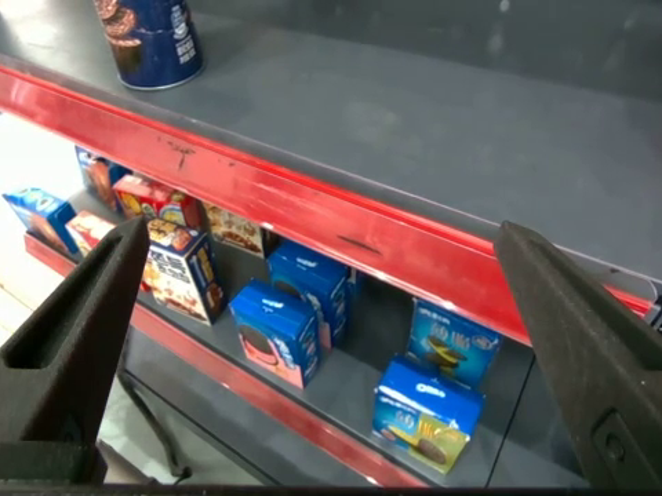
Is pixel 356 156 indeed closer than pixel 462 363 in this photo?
Yes

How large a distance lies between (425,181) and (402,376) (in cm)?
26.5

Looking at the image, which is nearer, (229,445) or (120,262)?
(120,262)

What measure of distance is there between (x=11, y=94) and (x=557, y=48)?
0.446m

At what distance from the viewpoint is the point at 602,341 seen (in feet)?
0.282

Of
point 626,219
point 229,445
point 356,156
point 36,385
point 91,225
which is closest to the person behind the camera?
point 36,385

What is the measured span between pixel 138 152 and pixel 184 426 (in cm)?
108.5

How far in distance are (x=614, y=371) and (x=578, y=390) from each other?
1.2 cm

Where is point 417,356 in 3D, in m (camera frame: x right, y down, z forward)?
(0.104, 0.133, 0.563)

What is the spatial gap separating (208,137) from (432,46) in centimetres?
17.9

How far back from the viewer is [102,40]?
1.267ft

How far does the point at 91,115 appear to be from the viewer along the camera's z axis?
0.332 metres

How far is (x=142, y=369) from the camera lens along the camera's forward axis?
1.196m

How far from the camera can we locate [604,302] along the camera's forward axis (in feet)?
0.309

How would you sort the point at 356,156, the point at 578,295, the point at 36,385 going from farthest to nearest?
the point at 356,156, the point at 578,295, the point at 36,385

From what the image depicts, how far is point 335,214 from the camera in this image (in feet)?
0.832

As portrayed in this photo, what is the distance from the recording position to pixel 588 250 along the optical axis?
21.0cm

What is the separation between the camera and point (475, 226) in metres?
0.225

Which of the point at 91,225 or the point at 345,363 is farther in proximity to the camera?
the point at 91,225

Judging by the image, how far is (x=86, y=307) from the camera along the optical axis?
8.4cm

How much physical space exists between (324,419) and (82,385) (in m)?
0.516

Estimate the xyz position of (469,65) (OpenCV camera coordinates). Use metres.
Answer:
(0.094, -0.125, 0.316)

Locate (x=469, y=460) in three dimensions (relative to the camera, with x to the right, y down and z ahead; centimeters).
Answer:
(15.2, 23.7, 51.2)
